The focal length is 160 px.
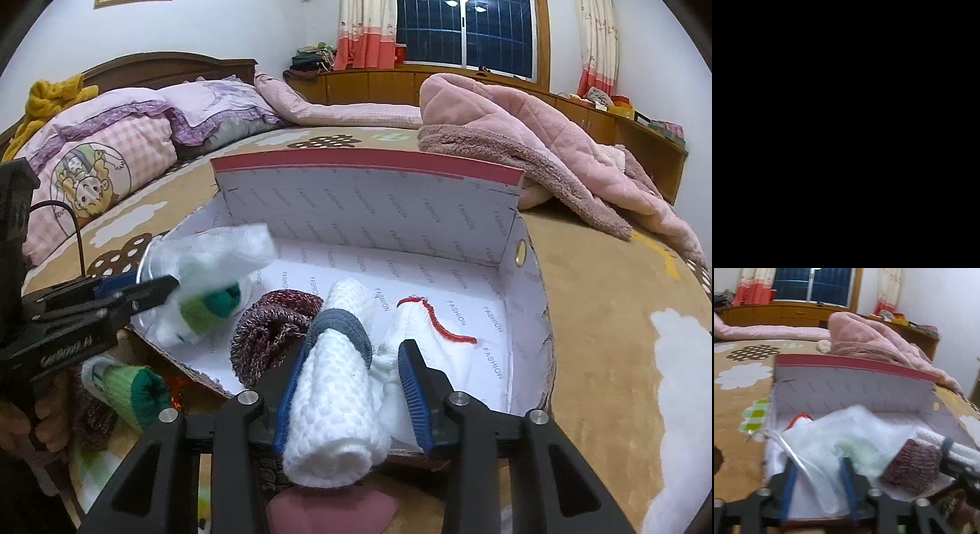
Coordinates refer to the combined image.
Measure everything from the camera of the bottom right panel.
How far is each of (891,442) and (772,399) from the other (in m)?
0.139

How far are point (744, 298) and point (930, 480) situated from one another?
8.676 ft

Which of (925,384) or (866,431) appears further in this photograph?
(925,384)

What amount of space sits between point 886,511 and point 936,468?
3.87 inches

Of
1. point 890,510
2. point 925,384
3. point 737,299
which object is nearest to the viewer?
point 890,510

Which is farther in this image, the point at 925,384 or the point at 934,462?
the point at 925,384

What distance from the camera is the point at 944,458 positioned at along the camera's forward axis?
0.132 m

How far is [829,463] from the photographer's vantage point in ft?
0.377

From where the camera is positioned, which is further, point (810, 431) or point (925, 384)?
point (925, 384)

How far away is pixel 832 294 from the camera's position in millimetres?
2381

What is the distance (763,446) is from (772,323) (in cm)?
219.4

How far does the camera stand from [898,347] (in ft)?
1.878

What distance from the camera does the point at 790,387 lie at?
201 mm

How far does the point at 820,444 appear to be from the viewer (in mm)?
129

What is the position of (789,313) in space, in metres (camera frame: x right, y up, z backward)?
(-0.720, 1.228, -1.846)

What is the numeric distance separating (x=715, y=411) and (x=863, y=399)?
0.249 m

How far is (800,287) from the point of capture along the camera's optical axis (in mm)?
2143

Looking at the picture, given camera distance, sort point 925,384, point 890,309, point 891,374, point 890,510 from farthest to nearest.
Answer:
point 890,309
point 925,384
point 891,374
point 890,510

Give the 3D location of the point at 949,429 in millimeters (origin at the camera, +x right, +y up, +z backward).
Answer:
(188, -44, -243)

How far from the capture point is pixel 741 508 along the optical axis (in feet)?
0.169

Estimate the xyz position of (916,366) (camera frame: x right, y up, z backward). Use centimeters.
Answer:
(28.5, 14.1, -59.2)

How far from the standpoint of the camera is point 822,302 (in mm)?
2356

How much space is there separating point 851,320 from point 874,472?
0.461 meters
